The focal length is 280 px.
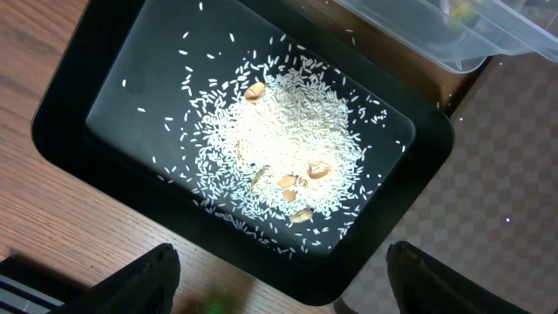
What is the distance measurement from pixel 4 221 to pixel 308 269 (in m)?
0.285

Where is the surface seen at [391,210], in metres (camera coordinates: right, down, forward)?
(0.091, 0.043, 0.232)

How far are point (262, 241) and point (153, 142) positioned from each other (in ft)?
0.429

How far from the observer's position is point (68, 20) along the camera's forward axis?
22.5 cm

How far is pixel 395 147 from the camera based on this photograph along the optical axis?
247 mm

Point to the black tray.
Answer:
(60, 131)

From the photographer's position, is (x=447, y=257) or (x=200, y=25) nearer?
(x=200, y=25)

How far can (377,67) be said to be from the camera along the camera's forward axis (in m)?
0.194

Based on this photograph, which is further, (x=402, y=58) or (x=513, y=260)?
(x=513, y=260)

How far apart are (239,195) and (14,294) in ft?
0.738

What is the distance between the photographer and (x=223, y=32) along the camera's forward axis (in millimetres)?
225

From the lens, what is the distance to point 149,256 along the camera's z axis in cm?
7.9

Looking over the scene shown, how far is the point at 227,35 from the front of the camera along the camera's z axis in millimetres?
225

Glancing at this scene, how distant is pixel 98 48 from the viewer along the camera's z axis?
0.209 meters

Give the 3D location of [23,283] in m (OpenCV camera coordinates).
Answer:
(-0.238, 0.116, 0.259)

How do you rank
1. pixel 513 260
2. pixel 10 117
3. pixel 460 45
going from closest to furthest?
pixel 460 45 → pixel 10 117 → pixel 513 260

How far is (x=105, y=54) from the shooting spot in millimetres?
218

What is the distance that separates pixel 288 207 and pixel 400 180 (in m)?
0.100
